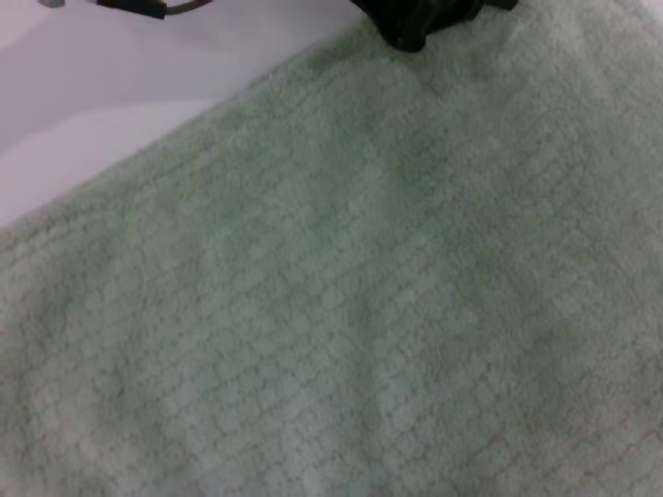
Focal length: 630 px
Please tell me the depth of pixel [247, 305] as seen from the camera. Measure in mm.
244mm
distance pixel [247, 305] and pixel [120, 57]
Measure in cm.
14.5cm
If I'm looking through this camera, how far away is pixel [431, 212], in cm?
24.9cm
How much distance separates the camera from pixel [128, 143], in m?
0.285m
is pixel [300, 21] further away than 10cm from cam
Yes
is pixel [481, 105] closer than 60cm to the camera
Yes
